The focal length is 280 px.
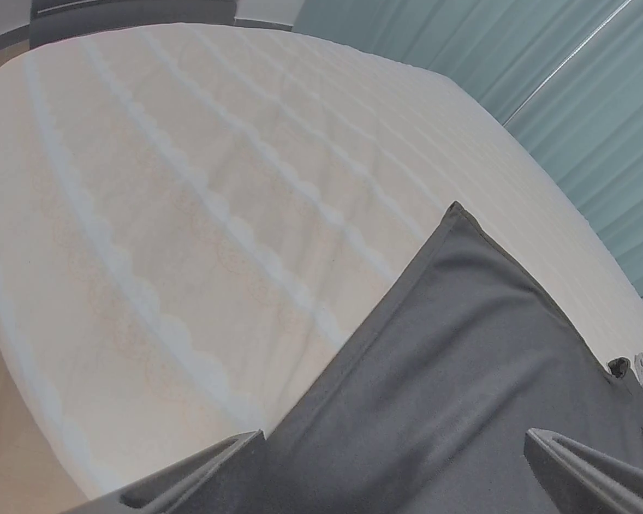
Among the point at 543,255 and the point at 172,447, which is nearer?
the point at 172,447

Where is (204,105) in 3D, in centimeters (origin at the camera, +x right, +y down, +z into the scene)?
(-12.3, -15.3, 27.6)

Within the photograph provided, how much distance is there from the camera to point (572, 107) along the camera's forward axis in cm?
97.2

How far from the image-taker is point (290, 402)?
14.8 centimetres

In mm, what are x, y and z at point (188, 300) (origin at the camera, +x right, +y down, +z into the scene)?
(-79, 24, 164)

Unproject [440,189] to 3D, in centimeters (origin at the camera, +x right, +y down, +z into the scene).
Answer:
(15.6, -9.6, 36.2)

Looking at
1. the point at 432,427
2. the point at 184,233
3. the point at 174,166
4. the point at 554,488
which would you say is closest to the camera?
the point at 554,488

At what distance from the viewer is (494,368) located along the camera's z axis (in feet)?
0.666

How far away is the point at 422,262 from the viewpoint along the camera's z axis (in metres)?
0.251

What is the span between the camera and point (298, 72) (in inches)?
16.27

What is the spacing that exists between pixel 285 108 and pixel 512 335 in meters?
0.358

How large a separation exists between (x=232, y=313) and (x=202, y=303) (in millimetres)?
19

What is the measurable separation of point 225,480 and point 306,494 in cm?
7.4

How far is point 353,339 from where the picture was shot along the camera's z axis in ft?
0.600

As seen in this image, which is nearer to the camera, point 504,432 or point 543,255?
point 504,432

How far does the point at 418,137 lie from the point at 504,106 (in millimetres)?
1252

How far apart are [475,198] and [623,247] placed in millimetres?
1502

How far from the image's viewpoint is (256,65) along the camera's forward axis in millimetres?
375

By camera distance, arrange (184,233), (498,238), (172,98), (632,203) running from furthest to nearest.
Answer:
1. (632,203)
2. (498,238)
3. (172,98)
4. (184,233)

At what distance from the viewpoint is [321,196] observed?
10.16 inches

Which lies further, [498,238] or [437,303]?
[498,238]

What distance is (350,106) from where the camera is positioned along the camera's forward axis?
0.405 metres

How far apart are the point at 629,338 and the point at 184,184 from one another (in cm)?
92.5
